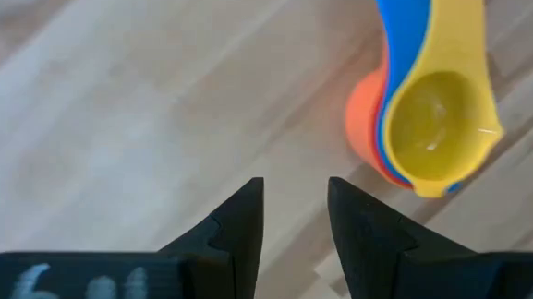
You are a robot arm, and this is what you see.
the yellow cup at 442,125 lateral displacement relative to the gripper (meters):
right 0.105
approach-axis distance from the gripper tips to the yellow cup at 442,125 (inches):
3.9
